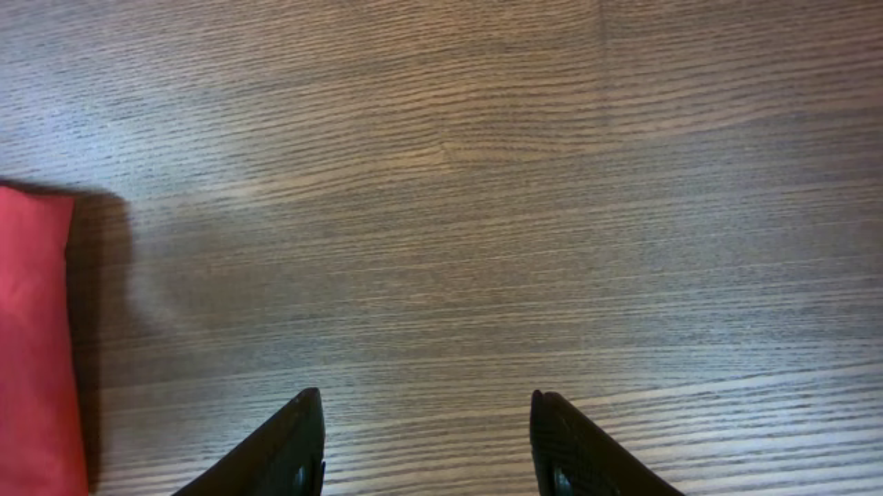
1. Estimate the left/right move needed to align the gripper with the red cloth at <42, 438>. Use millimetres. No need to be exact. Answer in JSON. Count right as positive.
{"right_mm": -192}
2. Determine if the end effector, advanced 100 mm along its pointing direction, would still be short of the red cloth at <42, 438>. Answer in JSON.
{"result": false}
